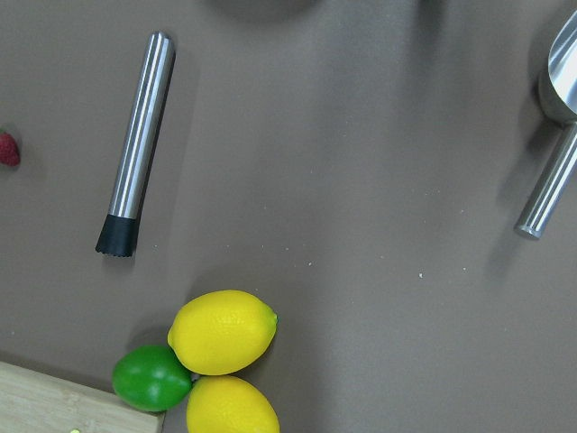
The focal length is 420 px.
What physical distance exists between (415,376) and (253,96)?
0.29 meters

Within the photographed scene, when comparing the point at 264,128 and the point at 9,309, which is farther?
the point at 9,309

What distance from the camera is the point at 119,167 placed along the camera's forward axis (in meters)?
0.38

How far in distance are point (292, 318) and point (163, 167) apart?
18.5 cm

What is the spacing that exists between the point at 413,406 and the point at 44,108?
44.2 centimetres

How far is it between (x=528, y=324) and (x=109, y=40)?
1.511 ft

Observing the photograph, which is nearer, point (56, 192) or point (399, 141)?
point (399, 141)

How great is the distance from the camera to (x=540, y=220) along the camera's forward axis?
0.30 metres

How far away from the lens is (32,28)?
1.345ft

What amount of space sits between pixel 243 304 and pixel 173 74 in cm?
22.4

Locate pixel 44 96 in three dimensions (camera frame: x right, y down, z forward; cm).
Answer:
(-24.0, -11.7, 40.7)

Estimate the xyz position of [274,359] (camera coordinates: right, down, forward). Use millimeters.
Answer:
(-14, 130, 377)

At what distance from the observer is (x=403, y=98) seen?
14.51 inches

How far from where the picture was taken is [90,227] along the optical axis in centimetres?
39.9

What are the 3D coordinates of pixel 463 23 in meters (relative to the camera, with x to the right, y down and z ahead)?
(0.153, -0.168, 0.364)

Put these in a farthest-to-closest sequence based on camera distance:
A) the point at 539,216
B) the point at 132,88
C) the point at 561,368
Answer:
the point at 132,88 → the point at 561,368 → the point at 539,216

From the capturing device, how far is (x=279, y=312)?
37.7cm

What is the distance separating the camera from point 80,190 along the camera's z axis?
40.1 cm

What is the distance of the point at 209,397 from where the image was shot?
0.33 meters

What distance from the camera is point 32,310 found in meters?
0.40

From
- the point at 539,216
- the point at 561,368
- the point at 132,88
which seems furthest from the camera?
the point at 132,88

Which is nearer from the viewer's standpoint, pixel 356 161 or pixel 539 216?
pixel 539 216

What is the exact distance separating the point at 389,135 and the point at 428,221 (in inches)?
3.27
